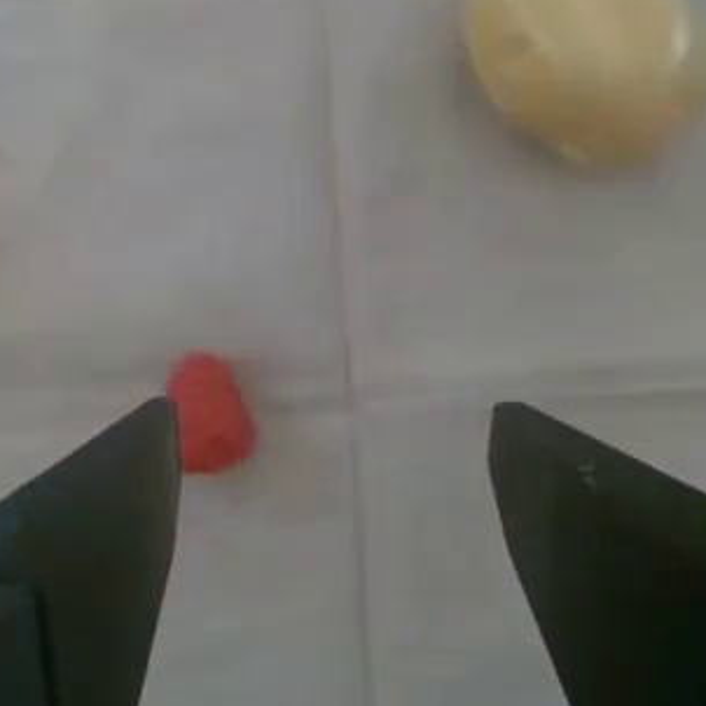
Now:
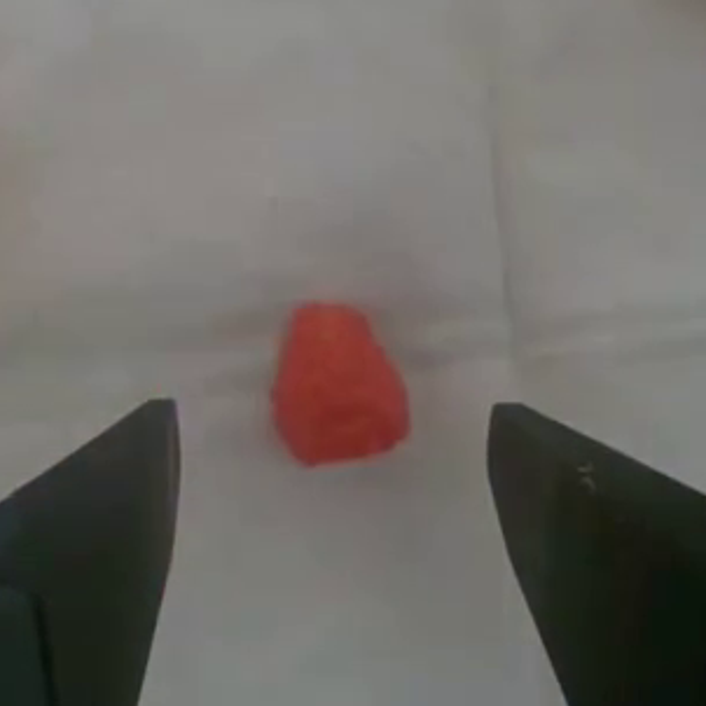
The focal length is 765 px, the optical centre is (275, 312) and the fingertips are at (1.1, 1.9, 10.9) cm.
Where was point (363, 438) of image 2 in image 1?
[216, 457]
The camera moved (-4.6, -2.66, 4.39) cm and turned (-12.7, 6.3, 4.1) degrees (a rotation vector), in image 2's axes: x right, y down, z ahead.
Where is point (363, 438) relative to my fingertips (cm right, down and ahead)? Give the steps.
In image 1: (216, 457)
Lens distortion: small
Corrected for the turn = (216, 457) rotated by (12.7, -6.3, -4.1) degrees = (136, 293)
Disparity in x = 136 − 363 = -227 px
Pixels from centre = 136 − 275 = -139 px
Depth = (focal length × move right − pixels from centre × move ahead) ÷ disparity = (765 × (-4.6) − (-139) × 4.39) ÷ (-227) = (-3519 − (-610.21)) ÷ (-227) = -2908.79 ÷ (-227) = 12.8 cm
Right of the camera = (x − centre x) × depth ÷ focal length = (363 − 275) × 12.8 ÷ 765 = 1.5 cm
Down from the camera = (y − centre y) × depth ÷ focal length = (438 − 312) × 12.8 ÷ 765 = 2.1 cm
From the fingertips = (right, down, depth) − fingertips = (1.5, 2.1, 12.8) − (1.1, 1.9, 10.9) = (0.4, 0.2, 1.9) cm
Would closing now pinch that exact spot? no
